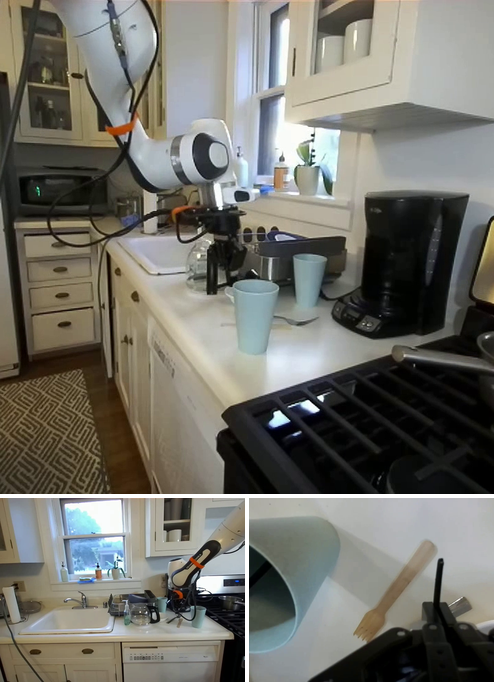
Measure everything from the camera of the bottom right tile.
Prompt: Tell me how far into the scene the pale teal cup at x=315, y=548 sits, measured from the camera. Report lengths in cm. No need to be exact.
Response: Roughly 18 centimeters

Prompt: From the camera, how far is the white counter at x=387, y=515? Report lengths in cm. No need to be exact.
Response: Roughly 23 centimeters

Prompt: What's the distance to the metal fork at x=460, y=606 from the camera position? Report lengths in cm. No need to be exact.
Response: Roughly 25 centimeters

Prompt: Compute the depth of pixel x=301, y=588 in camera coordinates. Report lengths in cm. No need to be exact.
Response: Roughly 14 centimeters

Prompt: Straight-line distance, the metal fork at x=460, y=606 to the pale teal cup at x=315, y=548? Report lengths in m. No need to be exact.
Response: Roughly 0.17 meters

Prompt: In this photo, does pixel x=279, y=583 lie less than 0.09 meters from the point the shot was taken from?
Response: Nope

